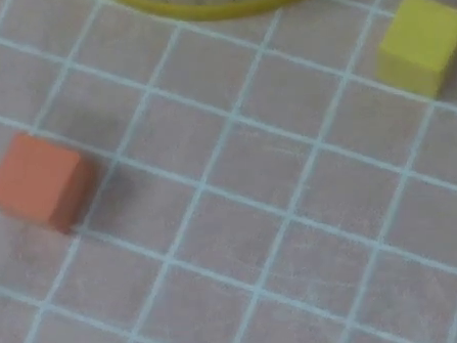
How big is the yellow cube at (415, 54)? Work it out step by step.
Physical size ≈ 4.6 cm
Edges: (401, 88), (437, 2)
Size in pixels = √((437 - 401)² + (88 - 2)²) = 93 px
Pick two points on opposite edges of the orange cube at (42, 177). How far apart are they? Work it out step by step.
Physical size ≈ 3.9 cm
Edges: (27, 220), (54, 144)
Size in pixels = √((54 - 27)² + (220 - 144)²) = 81 px
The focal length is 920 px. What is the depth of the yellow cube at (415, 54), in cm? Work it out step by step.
Depth = focal length · physical size / size in pixels = 920 · 4.6 / 93 = 45.5 cm
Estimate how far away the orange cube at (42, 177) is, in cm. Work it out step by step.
Depth = focal length · physical size / size in pixels = 920 · 3.9 / 81 = 44.3 cm
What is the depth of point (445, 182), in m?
0.46
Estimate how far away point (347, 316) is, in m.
0.44
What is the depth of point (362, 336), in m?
0.44
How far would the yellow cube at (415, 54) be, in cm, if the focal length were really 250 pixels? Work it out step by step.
Depth = focal length · physical size / size in pixels = 250 · 4.6 / 93 = 12.4 cm
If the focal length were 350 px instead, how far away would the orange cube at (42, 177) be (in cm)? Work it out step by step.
Depth = focal length · physical size / size in pixels = 350 · 3.9 / 81 = 16.9 cm
